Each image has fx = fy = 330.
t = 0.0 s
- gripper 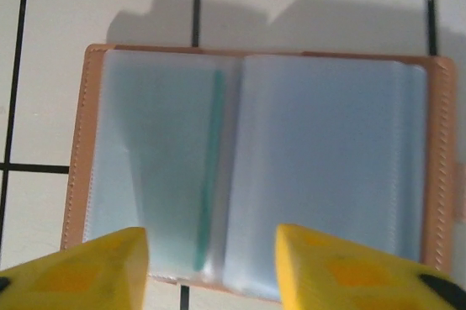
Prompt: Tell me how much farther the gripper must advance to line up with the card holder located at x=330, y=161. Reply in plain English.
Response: The fingertips would draw even with the card holder located at x=330, y=161 after a forward move of 1.7 in.

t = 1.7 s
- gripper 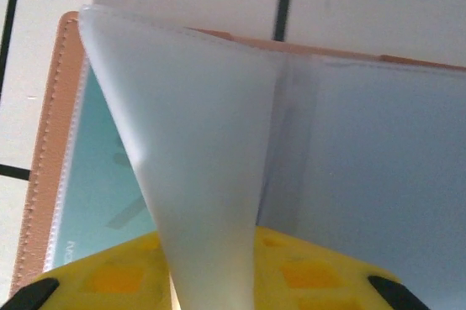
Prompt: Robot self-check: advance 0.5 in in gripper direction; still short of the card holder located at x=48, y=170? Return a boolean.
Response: true

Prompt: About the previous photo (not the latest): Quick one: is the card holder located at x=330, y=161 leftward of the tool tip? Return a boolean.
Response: false

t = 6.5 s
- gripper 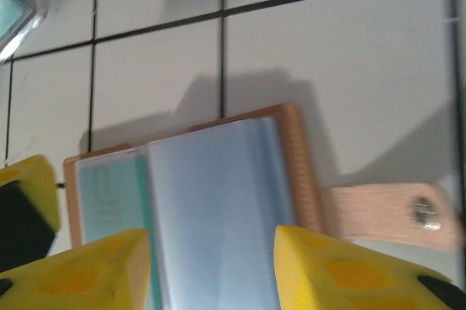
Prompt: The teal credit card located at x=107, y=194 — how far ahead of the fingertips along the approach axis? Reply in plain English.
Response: To be level with the teal credit card located at x=107, y=194, the gripper must still advance 3.6 in.

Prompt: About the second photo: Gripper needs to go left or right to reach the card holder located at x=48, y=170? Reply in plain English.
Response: The lateral correction needed for the card holder located at x=48, y=170 is to the left.

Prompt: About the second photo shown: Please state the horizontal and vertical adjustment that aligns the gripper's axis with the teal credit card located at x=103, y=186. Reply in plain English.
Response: The horizontal and vertical correction to target the teal credit card located at x=103, y=186 is 1.4 in to the left and 0.2 in up.

